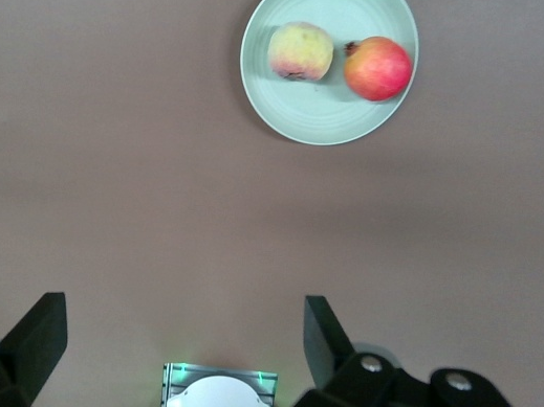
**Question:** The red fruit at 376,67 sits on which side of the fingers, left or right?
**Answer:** Right.

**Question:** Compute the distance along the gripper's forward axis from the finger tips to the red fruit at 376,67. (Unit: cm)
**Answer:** ~32.5 cm.

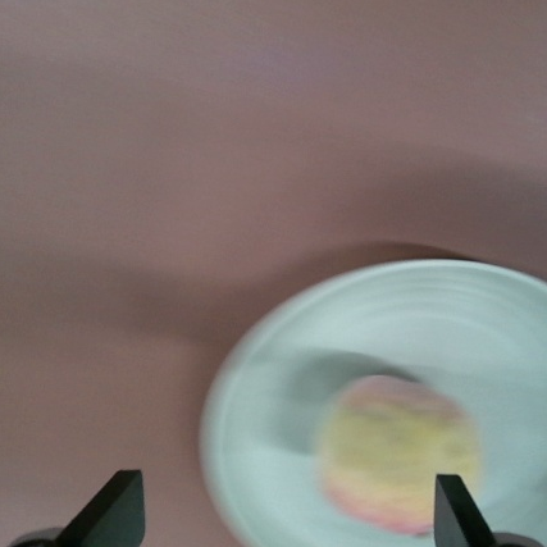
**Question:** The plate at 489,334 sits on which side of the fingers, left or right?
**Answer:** Right.

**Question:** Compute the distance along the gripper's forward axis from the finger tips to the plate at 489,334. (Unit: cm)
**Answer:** ~10.0 cm.

